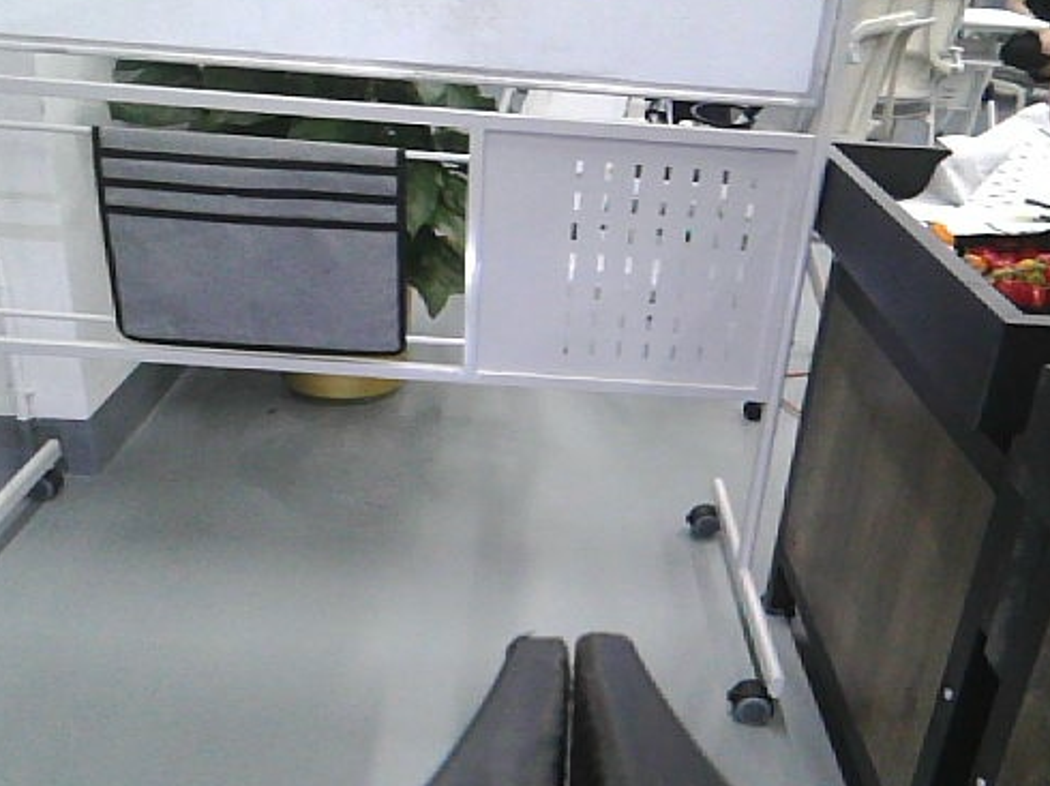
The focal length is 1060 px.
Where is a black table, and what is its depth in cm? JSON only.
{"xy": [892, 506], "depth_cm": 122.5}
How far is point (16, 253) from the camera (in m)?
1.835
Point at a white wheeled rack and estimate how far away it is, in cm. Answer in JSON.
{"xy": [646, 258], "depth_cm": 147.8}
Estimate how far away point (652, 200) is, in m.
1.439
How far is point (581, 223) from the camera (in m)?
1.455
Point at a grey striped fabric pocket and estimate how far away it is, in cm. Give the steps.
Pixel: (253, 245)
Endpoints: (103, 234), (407, 249)
Size in the image = √((407 - 103)² + (249 - 234)²) = 304 px
Actual size ≈ 41.3 cm
Distance = focal length · actual size / size in the image = 1060 · 41.3 / 304 = 144.0 cm
